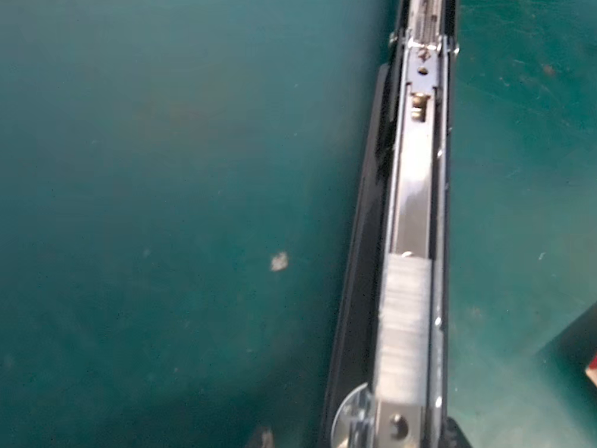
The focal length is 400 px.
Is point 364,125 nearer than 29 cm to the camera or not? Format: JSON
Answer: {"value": true}
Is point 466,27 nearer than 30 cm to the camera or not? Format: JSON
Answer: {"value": true}
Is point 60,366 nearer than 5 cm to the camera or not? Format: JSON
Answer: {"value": false}
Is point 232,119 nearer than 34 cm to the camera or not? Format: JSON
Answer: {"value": true}
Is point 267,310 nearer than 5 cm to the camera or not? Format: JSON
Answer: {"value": false}
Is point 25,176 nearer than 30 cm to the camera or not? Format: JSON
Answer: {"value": true}
